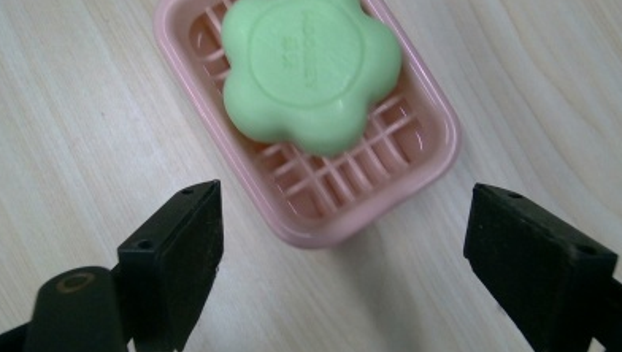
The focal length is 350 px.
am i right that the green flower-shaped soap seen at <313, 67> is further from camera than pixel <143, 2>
nope
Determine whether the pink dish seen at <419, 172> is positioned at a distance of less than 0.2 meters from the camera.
yep
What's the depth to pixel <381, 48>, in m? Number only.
0.114
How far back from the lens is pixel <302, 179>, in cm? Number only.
14.8
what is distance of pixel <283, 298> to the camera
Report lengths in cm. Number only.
16.3
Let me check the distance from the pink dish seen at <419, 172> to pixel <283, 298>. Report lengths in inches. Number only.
3.4
